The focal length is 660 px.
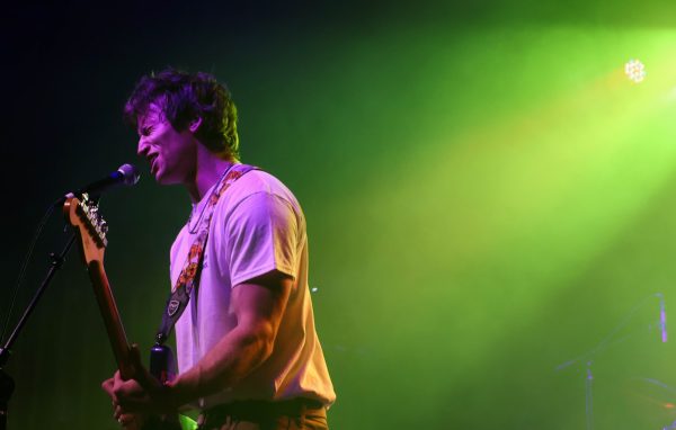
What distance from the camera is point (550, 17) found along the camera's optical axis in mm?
5934

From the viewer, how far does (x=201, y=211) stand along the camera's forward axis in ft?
6.98

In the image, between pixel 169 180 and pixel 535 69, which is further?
pixel 535 69

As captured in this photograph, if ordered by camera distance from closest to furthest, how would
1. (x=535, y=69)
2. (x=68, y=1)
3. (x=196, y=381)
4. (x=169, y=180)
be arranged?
1. (x=196, y=381)
2. (x=169, y=180)
3. (x=68, y=1)
4. (x=535, y=69)

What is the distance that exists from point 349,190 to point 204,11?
1952mm

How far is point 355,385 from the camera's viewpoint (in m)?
5.35

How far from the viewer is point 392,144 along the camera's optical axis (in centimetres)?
595

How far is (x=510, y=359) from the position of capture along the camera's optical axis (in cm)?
562

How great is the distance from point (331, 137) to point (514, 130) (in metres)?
1.70

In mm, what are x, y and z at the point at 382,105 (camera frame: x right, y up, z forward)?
(403, 995, 5953)

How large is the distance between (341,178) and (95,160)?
2.06 m

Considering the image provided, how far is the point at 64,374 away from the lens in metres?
4.81

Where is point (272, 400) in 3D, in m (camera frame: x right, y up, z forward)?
(-0.17, -0.49, 1.74)

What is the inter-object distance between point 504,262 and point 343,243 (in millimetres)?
1462

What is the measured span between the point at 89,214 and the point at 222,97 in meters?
0.63

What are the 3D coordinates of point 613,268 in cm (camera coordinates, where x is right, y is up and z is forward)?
(247, -48, 589)

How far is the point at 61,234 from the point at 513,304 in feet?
12.5

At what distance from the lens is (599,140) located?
6.06 m

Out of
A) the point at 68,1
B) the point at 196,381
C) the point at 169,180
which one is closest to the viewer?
the point at 196,381

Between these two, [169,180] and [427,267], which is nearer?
[169,180]

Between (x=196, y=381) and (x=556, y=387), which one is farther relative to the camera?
(x=556, y=387)

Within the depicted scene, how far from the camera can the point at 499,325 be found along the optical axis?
18.8ft

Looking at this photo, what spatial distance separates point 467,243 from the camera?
5.88 meters
